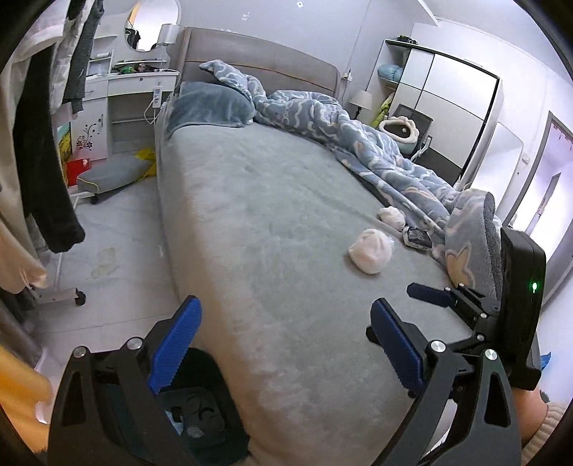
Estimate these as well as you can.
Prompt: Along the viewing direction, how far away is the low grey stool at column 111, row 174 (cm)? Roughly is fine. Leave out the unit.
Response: 92

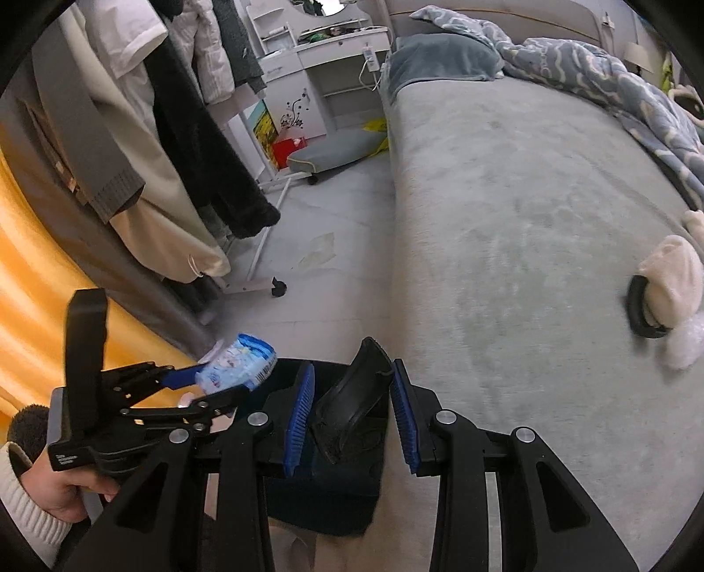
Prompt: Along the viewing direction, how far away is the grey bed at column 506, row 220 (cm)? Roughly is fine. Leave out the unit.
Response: 21

